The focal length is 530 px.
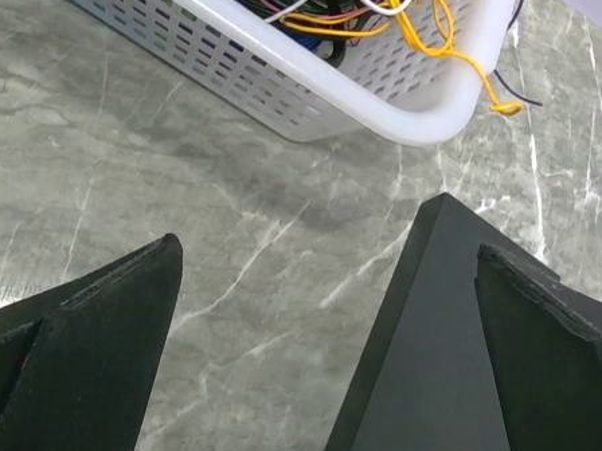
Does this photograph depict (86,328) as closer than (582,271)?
Yes

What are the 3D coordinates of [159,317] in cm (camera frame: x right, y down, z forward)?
(-3.6, 2.3, 13.9)

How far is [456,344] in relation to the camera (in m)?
0.28

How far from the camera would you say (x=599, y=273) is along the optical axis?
37.7cm

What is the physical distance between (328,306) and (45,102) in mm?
169

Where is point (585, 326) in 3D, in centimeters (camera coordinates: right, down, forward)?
(4.7, 1.7, 8.4)

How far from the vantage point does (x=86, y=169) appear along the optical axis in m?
0.25

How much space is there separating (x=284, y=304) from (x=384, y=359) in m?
0.06

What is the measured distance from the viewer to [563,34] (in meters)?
0.44

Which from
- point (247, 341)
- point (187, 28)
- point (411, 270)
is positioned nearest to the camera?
point (187, 28)

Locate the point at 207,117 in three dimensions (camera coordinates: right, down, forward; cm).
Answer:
(-4.9, -5.7, 28.1)

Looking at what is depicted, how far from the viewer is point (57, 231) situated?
0.24 meters

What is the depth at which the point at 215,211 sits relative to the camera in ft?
0.88

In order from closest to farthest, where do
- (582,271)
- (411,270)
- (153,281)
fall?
(153,281)
(411,270)
(582,271)

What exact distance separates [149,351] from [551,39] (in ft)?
1.44

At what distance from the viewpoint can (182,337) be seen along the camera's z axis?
247mm

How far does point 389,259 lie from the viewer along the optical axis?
0.30 meters

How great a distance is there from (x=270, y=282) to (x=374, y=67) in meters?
0.13

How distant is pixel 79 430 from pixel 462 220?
0.797ft

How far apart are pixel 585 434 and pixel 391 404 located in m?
0.18

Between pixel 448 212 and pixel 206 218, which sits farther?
pixel 448 212

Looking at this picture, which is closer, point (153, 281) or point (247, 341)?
point (153, 281)

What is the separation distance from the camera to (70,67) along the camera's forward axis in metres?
0.26
